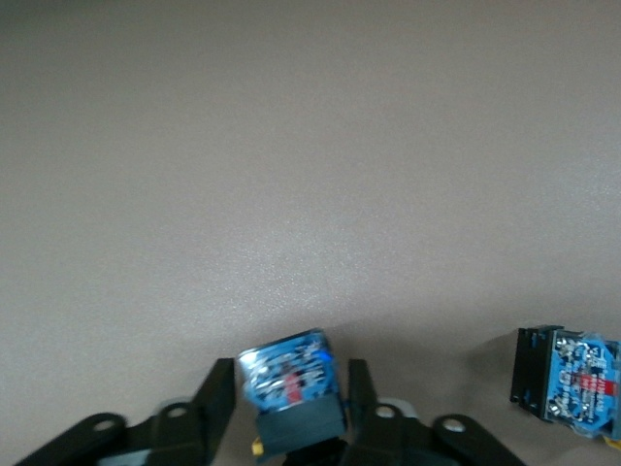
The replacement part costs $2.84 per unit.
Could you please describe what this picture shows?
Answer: A black two-fingered gripper is at the bottom of the view with a small blue and black electronic-looking object between its fingers, and a similar object sits to the right on a plain grey surface.
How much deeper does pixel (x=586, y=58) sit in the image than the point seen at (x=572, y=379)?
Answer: approximately 4.7 centimetres
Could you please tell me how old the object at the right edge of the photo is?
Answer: I can't tell its age from the photo.
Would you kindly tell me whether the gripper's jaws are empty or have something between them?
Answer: Something is between them.
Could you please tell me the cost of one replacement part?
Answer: $2.84 per unit
